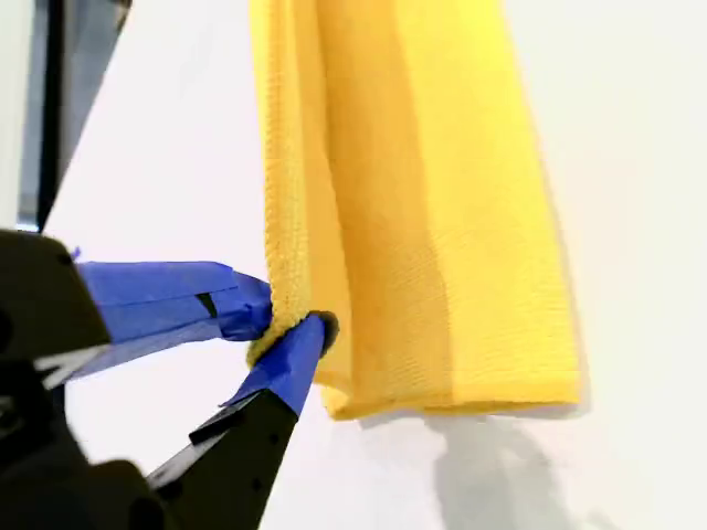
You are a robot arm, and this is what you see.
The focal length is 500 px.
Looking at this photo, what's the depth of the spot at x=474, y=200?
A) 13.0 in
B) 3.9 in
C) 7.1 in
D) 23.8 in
C) 7.1 in
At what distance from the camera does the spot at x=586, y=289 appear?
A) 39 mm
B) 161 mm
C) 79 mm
B) 161 mm
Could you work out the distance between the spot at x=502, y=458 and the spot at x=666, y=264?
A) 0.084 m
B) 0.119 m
A) 0.084 m
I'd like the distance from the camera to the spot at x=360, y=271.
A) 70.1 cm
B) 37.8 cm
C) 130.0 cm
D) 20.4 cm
D) 20.4 cm
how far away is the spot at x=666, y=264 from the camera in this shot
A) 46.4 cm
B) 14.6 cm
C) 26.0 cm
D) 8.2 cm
B) 14.6 cm
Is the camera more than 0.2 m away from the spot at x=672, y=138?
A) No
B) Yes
A) No
